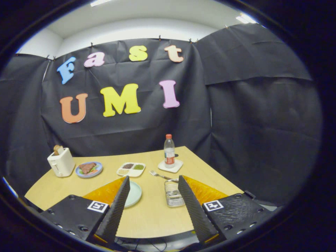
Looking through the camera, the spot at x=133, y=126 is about 100 cm away.
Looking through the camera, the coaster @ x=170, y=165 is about 62 cm away.
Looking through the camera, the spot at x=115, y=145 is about 96 cm away.
